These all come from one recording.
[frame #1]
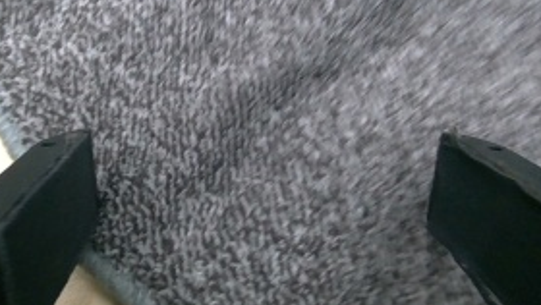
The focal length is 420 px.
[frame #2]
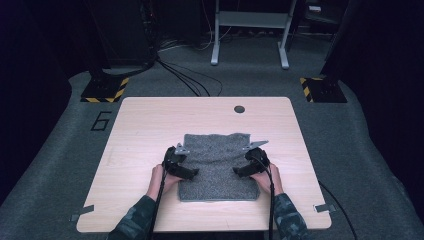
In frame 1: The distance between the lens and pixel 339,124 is 0.118 m.
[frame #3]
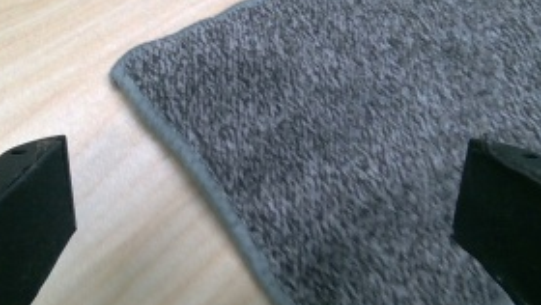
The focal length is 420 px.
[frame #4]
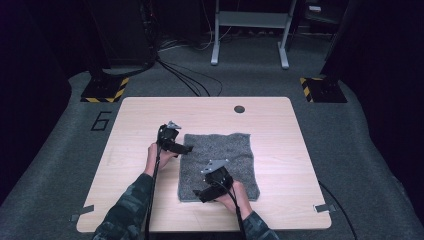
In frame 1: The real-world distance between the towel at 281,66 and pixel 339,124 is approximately 0.023 m.
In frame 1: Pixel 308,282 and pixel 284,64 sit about 0.059 m from each other.
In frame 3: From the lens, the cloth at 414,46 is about 0.170 m away.
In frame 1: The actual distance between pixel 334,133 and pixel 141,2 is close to 0.070 m.
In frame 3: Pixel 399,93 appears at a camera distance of 0.160 m.
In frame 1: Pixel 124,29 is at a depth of 0.118 m.
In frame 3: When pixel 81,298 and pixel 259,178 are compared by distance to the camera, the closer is pixel 81,298.
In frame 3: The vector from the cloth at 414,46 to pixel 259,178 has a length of 0.085 m.
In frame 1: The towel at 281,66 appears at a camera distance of 0.120 m.
